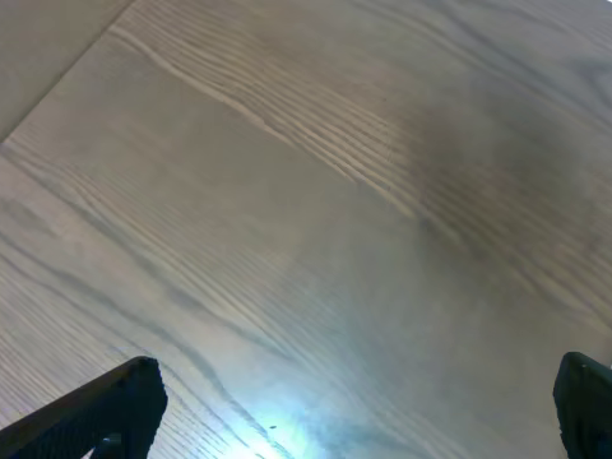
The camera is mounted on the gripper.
Question: does the spot at pixel (x=511, y=66) sit further than 700 millimeters away from the lens
1) No
2) Yes
Answer: 1

Question: What is the Euclidean distance between the spot at pixel (x=511, y=66) and the spot at pixel (x=130, y=135)?
1) 438 millimeters
2) 224 millimeters
Answer: 1

Question: Between the spot at pixel (x=353, y=334) and the spot at pixel (x=21, y=130), what's the distance?
1) 116 millimeters
2) 450 millimeters
3) 182 millimeters
4) 286 millimeters
Answer: 2

Question: I want to know how far the spot at pixel (x=318, y=413) is from the camera.
1) 383 millimeters
2) 181 millimeters
Answer: 1

Question: I want to know how far the spot at pixel (x=583, y=213) is from the camera.
1) 390 millimeters
2) 273 millimeters
3) 558 millimeters
Answer: 1

Question: Say which is nearer to the lens: the spot at pixel (x=353, y=334) or the spot at pixel (x=21, y=130).
1) the spot at pixel (x=353, y=334)
2) the spot at pixel (x=21, y=130)
Answer: 1

Question: Between the spot at pixel (x=318, y=413) and the spot at pixel (x=22, y=352), how far is it?
1) 85 millimeters
2) 304 millimeters
3) 198 millimeters
4) 130 millimeters
Answer: 2

Question: In this picture, how far from the camera is the spot at pixel (x=22, y=352)?
1) 442 millimeters
2) 967 millimeters
Answer: 1

